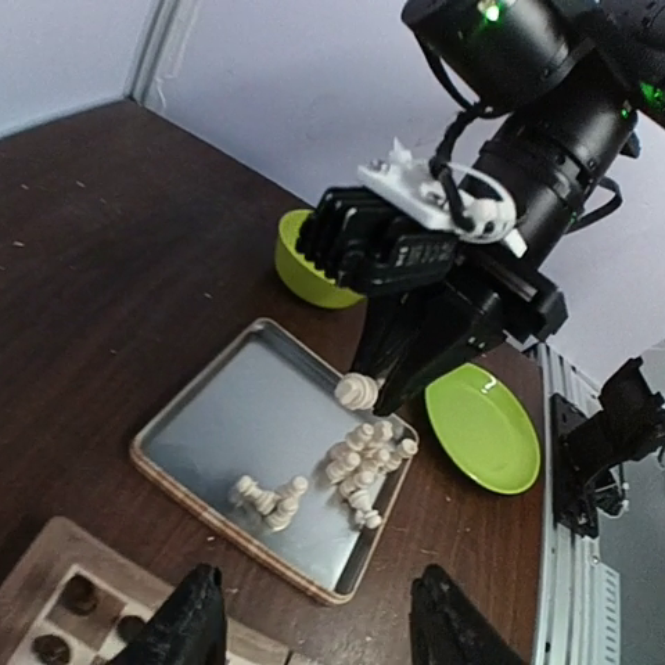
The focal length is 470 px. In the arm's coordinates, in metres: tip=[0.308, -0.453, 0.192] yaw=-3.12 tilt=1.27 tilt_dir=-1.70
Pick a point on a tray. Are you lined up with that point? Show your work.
Tray: pixel (261, 414)
Where the gripper would land if it went straight down: (180, 661)
Offset right in the image ≈ 0.031 m
Offset up in the image ≈ 0.180 m
Image right, in the arm's axes = (cos(yaw), sin(yaw)) = (cos(-3.12), sin(-3.12)) = (-1.000, -0.022)
Image up, in the arm's axes = (-sin(yaw), cos(yaw)) = (0.022, -1.000)
Move = offset right × image right + offset up × image up = 0.031 × (-1.000, -0.022) + 0.180 × (0.022, -1.000) = (-0.027, -0.181) m
Goal = tip + move = (0.308, -0.453) + (-0.027, -0.181) = (0.281, -0.634) m
Distance to move = √((-0.027)² + (-0.181)²) = 0.183 m
Lined up (within 0.02 m)? 0.183 ≥ 0.02, so no
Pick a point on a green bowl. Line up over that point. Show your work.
Green bowl: pixel (299, 276)
Where the gripper would land if it went straight down: (180, 661)
Offset right in the image ≈ 0.041 m
Offset up in the image ≈ 0.308 m
Image right, in the arm's axes = (cos(yaw), sin(yaw)) = (cos(-3.12), sin(-3.12)) = (-1.000, -0.022)
Image up, in the arm's axes = (-sin(yaw), cos(yaw)) = (0.022, -1.000)
Move = offset right × image right + offset up × image up = 0.041 × (-1.000, -0.022) + 0.308 × (0.022, -1.000) = (-0.034, -0.309) m
Goal = tip + move = (0.308, -0.453) + (-0.034, -0.309) = (0.274, -0.762) m
Distance to move = √((-0.034)² + (-0.309)²) = 0.311 m
Already lined up (within 0.02 m)? 0.311 ≥ 0.02, so no
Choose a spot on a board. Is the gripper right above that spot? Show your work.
Board: pixel (27, 610)
Where the gripper would land if it went straight down: (180, 661)
Offset right in the image ≈ -0.083 m
Offset up in the image ≈ 0.004 m
Image right, in the arm's axes = (cos(yaw), sin(yaw)) = (cos(-3.12), sin(-3.12)) = (-1.000, -0.022)
Image up, in the arm's axes = (-sin(yaw), cos(yaw)) = (0.022, -1.000)
Move = offset right × image right + offset up × image up = -0.083 × (-1.000, -0.022) + 0.004 × (0.022, -1.000) = (0.083, -0.002) m
Goal = tip + move = (0.308, -0.453) + (0.083, -0.002) = (0.391, -0.455) m
Distance to move = √(0.083² + (-0.002)²) = 0.083 m
Lined up (within 0.02 m)? 0.083 ≥ 0.02, so no
